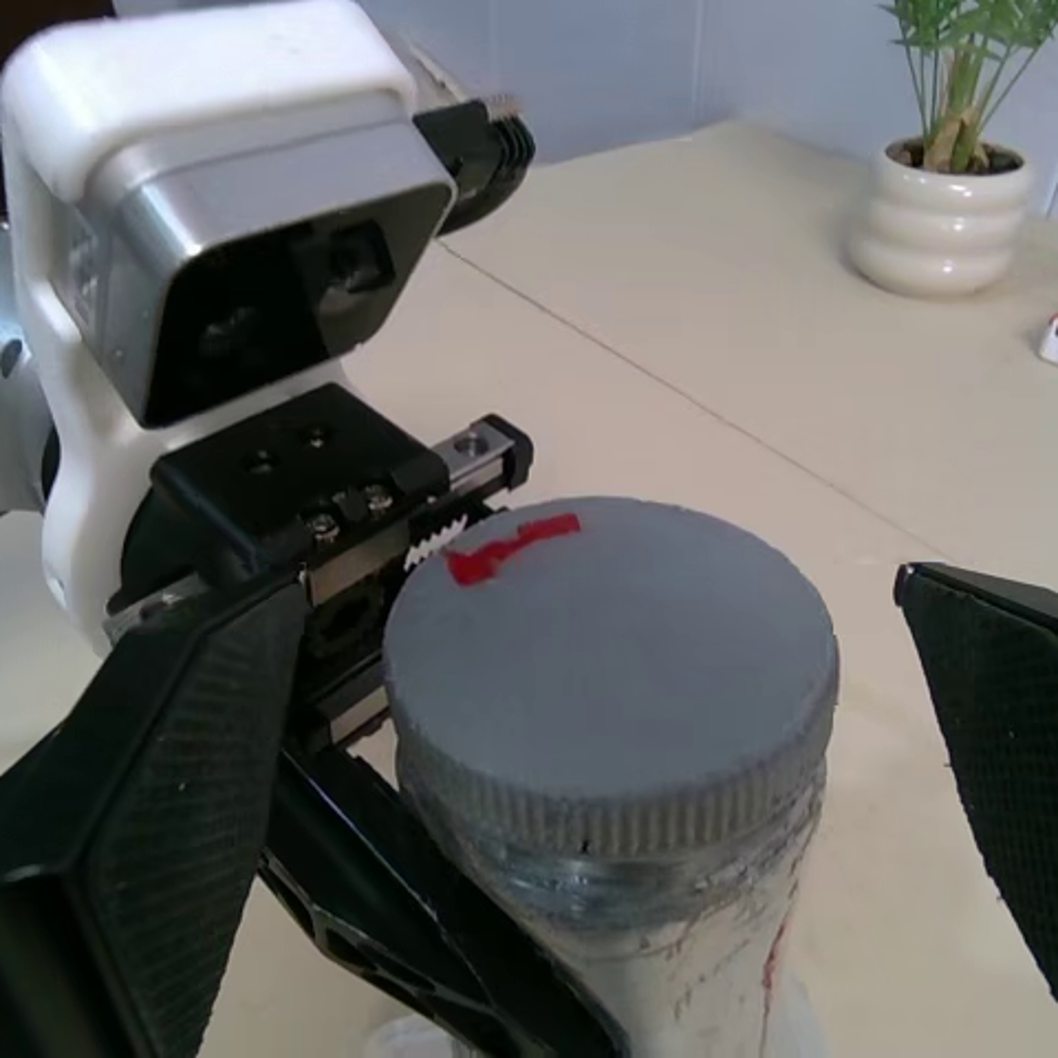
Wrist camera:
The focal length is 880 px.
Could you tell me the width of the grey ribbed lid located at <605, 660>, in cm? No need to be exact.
5 centimetres.
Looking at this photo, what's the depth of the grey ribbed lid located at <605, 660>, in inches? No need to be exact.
4 inches.
